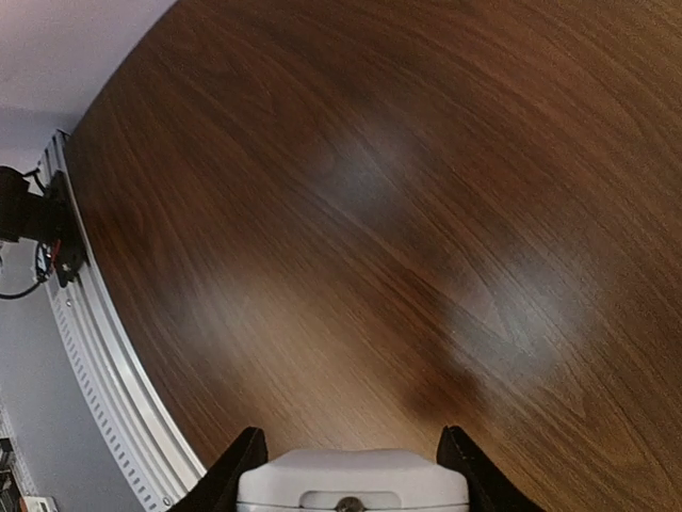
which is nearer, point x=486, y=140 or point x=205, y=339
Point x=486, y=140

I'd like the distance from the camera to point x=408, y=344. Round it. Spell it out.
Twenty-four centimetres

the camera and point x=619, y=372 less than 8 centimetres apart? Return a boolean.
False

